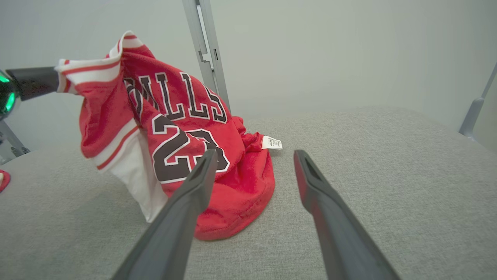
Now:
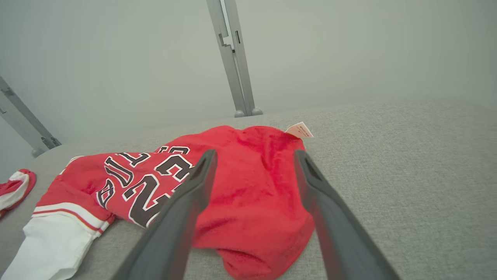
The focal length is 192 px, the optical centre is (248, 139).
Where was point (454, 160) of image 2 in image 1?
[385, 149]
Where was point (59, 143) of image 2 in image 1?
[28, 150]
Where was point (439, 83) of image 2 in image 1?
[391, 98]
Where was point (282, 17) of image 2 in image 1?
[255, 39]
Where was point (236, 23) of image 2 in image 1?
[214, 42]
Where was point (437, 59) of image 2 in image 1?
[387, 78]
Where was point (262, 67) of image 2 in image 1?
[238, 81]
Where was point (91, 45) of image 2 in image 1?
[75, 56]
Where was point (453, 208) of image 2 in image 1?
[379, 182]
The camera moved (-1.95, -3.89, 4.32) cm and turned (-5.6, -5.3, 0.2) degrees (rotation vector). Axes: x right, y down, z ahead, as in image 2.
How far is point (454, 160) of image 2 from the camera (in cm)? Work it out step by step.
In image 1: (385, 149)
Lens distortion: too large to triangulate
Depth ≈ 22.8 cm
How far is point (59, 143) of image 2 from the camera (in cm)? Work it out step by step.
In image 1: (28, 150)
Lens distortion: too large to triangulate
Depth ≈ 94.1 cm
